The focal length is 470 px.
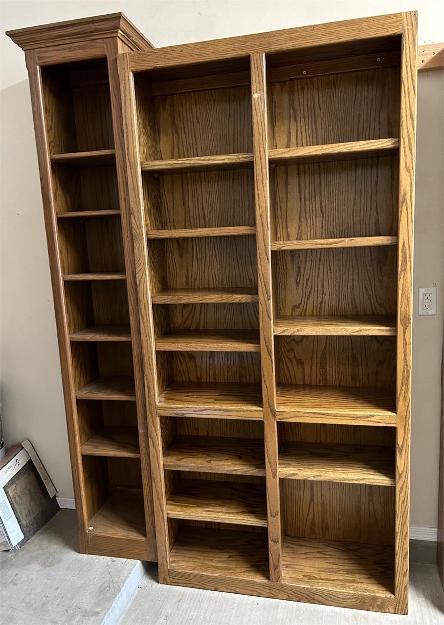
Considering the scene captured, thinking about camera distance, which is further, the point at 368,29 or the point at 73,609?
the point at 73,609

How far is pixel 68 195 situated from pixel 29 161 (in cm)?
43

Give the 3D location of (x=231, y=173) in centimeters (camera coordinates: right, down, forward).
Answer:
(4, -59, 198)

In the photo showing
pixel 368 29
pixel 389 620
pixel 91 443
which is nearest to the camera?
pixel 368 29

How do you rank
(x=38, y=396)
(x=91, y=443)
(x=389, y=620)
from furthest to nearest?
(x=38, y=396)
(x=91, y=443)
(x=389, y=620)

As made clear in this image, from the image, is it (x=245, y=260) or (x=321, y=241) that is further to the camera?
(x=245, y=260)

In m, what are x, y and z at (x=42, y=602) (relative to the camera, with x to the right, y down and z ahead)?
(-0.72, 1.17, 1.88)

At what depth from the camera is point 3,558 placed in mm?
2170

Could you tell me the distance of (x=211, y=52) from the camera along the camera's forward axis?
1647 mm

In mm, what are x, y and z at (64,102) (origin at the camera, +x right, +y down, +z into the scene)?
(-692, -924, 2045)

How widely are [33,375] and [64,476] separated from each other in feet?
1.92

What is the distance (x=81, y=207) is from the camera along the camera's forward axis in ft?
7.11

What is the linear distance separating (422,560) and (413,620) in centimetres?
33

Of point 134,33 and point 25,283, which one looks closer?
point 134,33

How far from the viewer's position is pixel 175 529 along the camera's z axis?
2172mm

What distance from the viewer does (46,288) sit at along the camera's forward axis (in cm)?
240

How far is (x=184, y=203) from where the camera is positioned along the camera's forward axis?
204cm

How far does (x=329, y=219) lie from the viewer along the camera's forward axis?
1.91 meters

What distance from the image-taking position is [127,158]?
5.80 feet

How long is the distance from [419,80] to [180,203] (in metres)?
1.08

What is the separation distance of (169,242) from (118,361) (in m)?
0.65

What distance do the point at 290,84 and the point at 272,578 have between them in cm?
201

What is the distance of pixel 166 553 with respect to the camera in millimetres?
2012
